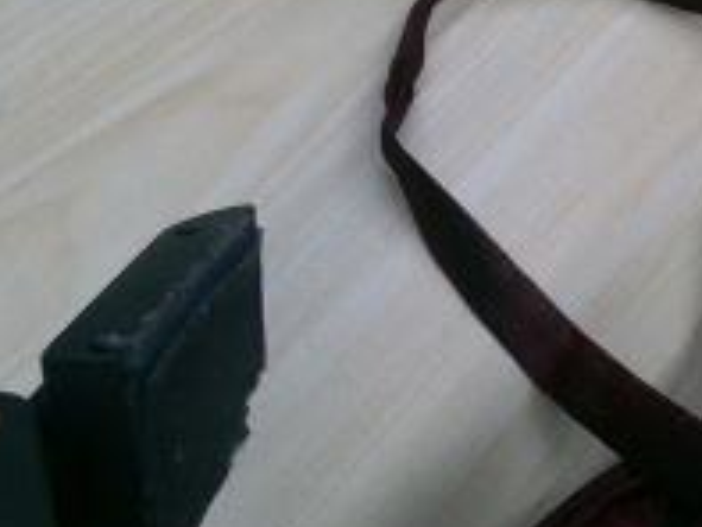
[request] Which of pixel column 26, row 94 or pixel column 94, row 421 is the shorter distance from the camera?
[reply] pixel column 94, row 421
[request] Tell me the distance from the camera to pixel column 16, row 461. In cm, please. Number only.
[reply] 6.6
[request] Say the depth of pixel column 500, row 446. In cm, please. Number only.
[reply] 15.4
[request] I want to know how far pixel column 297, row 425 is from the camera. In cm, please. Number only.
[reply] 15.9
[request] What is the distance between the camera and pixel column 368, row 8, in cm? Number only.
[reply] 20.6
